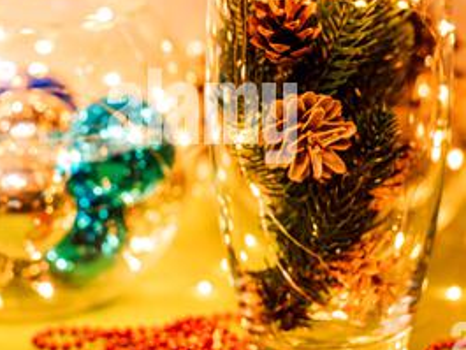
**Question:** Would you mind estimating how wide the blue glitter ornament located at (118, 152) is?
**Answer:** 6.1 cm

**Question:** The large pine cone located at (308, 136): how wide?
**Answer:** 3.9 cm

